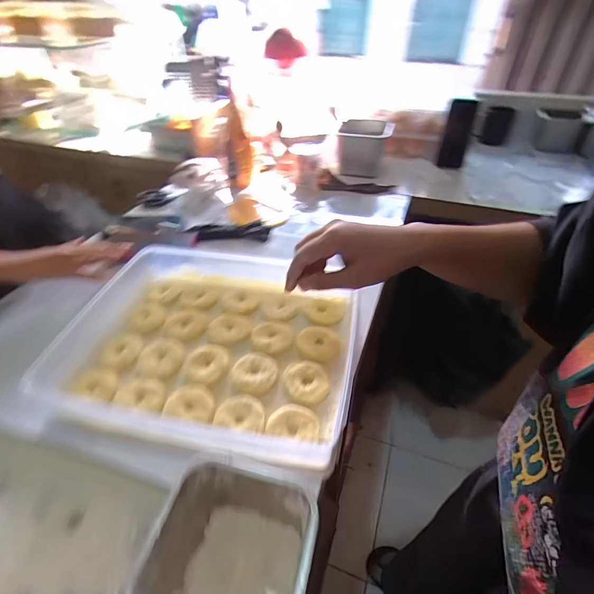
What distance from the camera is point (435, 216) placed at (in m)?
0.842

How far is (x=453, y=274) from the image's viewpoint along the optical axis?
362mm

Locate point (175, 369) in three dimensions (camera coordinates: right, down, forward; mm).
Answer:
(-159, 94, 453)

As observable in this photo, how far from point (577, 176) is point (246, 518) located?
1.081 meters

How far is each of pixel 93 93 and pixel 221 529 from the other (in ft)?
5.024

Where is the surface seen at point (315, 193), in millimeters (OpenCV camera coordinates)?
(46, -255, 851)

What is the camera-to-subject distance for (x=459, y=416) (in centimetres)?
122.2

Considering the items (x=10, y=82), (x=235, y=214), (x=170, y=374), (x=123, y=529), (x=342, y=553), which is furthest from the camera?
(x=10, y=82)

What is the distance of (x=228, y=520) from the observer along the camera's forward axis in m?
0.327

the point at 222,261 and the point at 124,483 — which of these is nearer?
the point at 124,483

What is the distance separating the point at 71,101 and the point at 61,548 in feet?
5.038

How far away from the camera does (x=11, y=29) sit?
1.276 metres

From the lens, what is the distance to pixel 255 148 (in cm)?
94.5

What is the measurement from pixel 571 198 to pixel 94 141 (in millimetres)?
1487

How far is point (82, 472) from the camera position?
0.364 meters

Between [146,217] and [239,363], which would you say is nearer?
[239,363]

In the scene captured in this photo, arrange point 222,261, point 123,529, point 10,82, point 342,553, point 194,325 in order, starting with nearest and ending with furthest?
point 123,529
point 194,325
point 222,261
point 342,553
point 10,82

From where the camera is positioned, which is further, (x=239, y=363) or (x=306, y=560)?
(x=239, y=363)

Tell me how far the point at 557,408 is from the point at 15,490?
0.514 m

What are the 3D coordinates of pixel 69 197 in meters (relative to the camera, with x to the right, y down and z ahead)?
(-0.806, -0.351, 1.229)

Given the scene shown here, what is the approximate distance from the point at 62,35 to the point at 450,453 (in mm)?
1990

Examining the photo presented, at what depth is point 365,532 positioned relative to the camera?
99.8 cm

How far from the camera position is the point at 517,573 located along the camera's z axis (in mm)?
322
